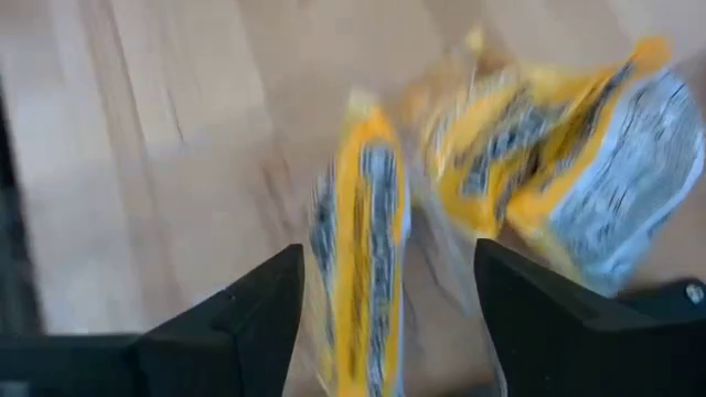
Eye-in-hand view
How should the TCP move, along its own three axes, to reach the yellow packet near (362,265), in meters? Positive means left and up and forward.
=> 0.006, -0.025, 0.038
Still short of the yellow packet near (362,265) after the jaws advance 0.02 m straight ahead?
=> Yes.
